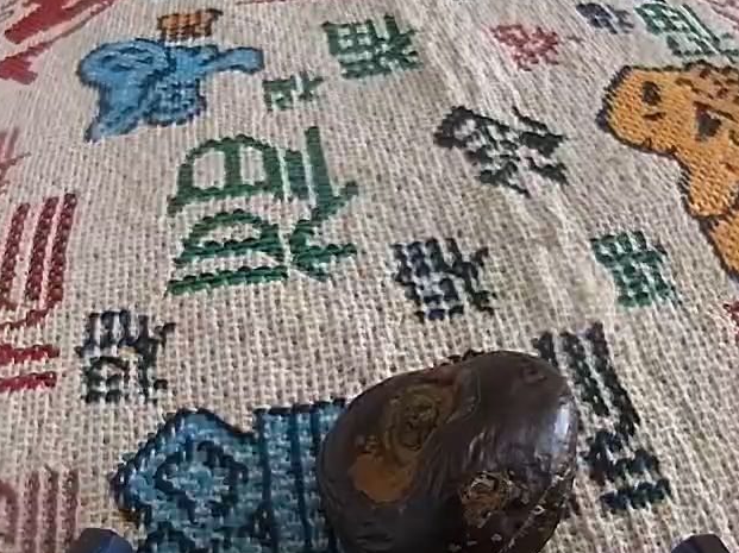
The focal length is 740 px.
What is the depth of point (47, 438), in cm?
13.1
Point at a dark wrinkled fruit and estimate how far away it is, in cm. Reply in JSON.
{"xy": [448, 481], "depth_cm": 9.8}
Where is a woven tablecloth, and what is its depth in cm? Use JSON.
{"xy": [287, 130], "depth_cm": 18.9}
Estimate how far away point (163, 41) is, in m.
0.222
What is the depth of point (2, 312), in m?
0.151
